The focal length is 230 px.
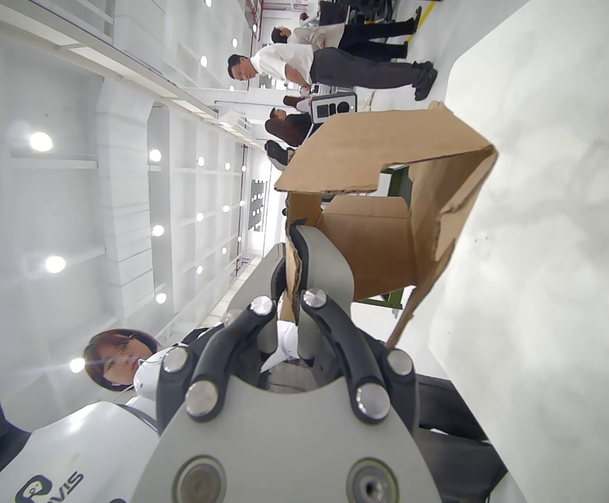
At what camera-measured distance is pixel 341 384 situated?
6.1 cm

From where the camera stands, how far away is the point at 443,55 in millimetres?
1517

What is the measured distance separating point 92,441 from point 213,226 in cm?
645.6

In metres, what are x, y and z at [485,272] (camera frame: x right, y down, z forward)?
(0.289, 0.051, 0.325)

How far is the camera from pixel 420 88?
1692mm

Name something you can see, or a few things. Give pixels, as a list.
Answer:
- side wall (361, 237)

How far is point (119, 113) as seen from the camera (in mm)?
3947

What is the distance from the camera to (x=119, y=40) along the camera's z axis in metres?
3.490

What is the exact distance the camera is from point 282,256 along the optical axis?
10.9 cm

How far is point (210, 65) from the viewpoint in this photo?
5380 millimetres

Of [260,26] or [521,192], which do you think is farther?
[260,26]

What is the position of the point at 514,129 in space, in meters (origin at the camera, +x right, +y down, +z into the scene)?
(0.306, -0.152, 0.286)

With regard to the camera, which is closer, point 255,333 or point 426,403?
point 255,333

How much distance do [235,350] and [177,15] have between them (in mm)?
6793

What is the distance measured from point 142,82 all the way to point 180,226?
113.89 inches

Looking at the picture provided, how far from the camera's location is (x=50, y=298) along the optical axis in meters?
3.270

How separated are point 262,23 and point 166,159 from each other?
4.920 metres
